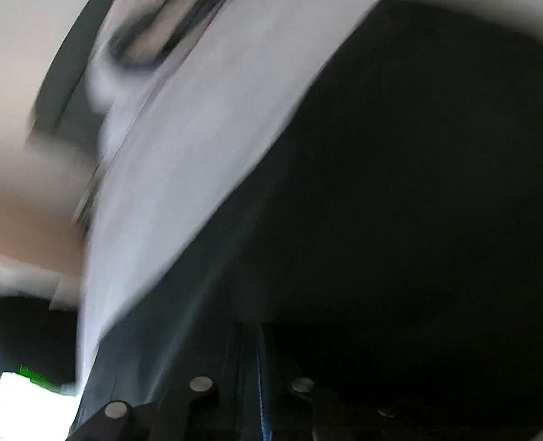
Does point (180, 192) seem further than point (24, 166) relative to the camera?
No

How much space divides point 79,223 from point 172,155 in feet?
6.39

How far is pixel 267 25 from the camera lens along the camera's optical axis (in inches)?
15.09

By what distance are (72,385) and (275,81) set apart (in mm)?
1389

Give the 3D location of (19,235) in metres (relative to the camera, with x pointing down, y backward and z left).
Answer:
(0.044, -1.375, 1.758)

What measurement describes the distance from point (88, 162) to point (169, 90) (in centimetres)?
141.6

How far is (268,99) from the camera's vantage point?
275 mm

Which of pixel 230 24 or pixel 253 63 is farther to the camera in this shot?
pixel 230 24

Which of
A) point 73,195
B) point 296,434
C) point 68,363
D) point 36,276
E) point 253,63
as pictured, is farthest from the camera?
point 73,195

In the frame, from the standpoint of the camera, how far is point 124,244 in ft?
1.67

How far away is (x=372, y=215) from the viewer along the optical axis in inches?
5.19

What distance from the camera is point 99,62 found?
0.79m

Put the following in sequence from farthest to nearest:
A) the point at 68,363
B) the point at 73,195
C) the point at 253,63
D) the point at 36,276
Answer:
the point at 73,195 → the point at 36,276 → the point at 68,363 → the point at 253,63

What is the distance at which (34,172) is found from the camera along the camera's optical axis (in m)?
1.58

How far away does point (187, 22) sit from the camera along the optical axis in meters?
0.83

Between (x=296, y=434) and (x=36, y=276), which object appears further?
(x=36, y=276)

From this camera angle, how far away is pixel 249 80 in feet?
1.09

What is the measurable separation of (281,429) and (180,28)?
115.6cm

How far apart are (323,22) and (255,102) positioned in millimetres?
130

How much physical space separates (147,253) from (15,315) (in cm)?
121.5

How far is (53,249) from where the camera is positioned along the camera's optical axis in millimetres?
1547

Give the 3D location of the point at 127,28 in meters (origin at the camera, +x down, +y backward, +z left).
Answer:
(-0.745, -0.766, 0.509)

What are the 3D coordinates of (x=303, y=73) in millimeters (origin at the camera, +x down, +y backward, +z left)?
(-145, -246, -33)
